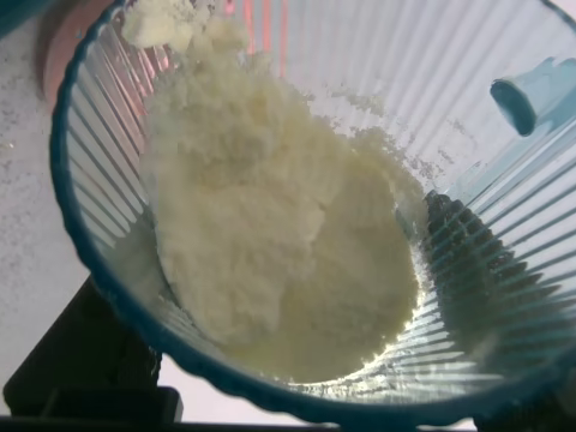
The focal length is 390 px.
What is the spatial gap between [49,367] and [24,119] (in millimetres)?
233

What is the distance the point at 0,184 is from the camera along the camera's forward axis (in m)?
0.259

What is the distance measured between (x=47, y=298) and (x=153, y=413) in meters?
0.467

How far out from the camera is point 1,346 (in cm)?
41.4

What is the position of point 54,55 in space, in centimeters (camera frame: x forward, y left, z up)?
(20.3, 12.5, 8.6)

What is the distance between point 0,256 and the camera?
0.310 m

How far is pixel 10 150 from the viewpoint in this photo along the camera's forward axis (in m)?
0.248

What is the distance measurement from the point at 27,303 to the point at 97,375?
0.422 m

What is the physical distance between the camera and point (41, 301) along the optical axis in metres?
0.436

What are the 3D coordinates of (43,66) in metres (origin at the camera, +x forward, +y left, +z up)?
(0.229, 0.148, 0.091)

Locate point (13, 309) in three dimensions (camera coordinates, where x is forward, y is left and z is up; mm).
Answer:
(386, 284, -96)

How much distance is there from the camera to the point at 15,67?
212 millimetres

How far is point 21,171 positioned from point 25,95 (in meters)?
0.065

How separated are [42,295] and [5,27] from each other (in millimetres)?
412

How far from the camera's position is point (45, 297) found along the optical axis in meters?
0.436

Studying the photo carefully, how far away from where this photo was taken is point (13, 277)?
34.8cm

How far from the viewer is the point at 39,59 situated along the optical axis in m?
0.223

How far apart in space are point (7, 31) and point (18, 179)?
20.7 centimetres
